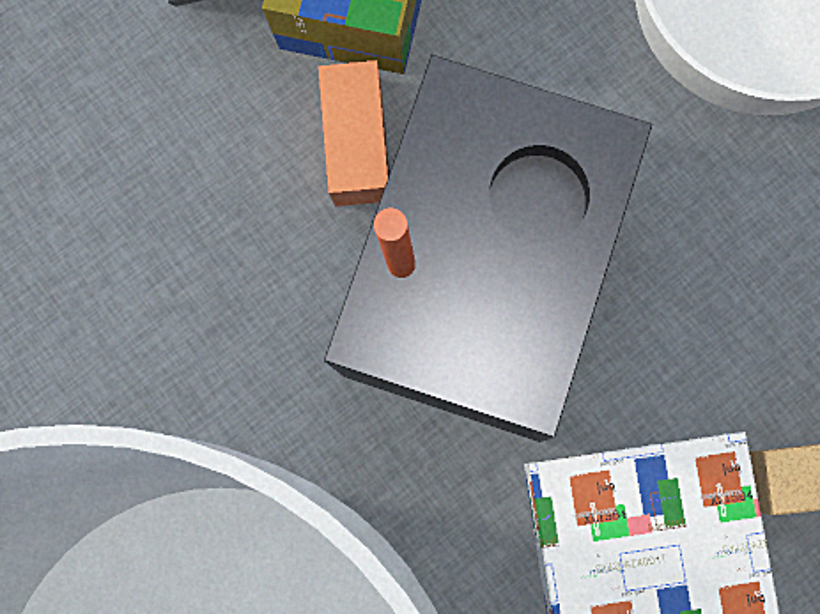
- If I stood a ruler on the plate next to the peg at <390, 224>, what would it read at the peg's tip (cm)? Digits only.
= 7.0
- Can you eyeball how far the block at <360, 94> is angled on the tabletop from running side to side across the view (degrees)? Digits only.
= 85
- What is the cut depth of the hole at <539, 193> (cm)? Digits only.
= 1.5
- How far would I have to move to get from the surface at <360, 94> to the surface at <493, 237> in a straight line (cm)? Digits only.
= 10.6
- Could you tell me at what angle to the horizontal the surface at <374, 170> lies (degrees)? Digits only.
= 0
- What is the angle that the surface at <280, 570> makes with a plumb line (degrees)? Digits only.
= 90
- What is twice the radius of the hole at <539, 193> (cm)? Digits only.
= 3.8
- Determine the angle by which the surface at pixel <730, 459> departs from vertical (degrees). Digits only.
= 90
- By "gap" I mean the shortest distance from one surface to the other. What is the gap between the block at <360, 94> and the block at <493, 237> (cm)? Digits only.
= 0.6
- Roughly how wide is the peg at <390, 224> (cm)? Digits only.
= 1.1
